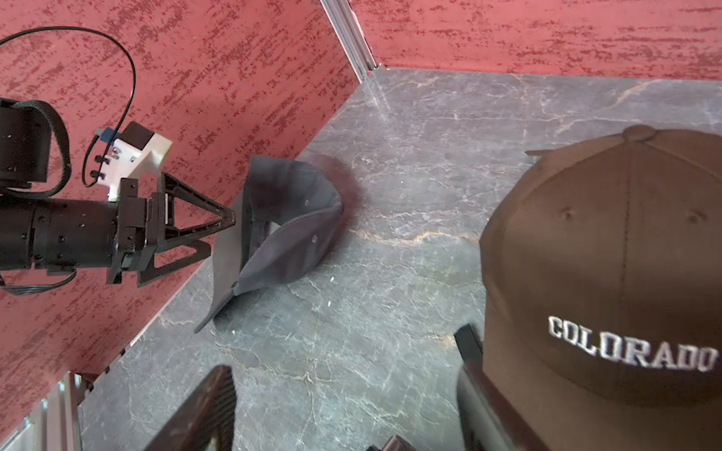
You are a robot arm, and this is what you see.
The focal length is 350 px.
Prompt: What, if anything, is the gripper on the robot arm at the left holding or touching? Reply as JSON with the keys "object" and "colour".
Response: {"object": "piece of fabric", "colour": "dark grey"}

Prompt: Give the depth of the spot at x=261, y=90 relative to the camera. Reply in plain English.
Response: Estimated at 60.5 centimetres.

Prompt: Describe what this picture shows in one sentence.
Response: A brown cap with COLORADO on the front is at the right of a grey marble-patterned surface, while a black robot arm at the left reaches toward a dark grey piece of fabric in front of reddish walls.

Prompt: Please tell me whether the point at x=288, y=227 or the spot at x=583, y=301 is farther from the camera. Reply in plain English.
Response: The point at x=288, y=227 is more distant.

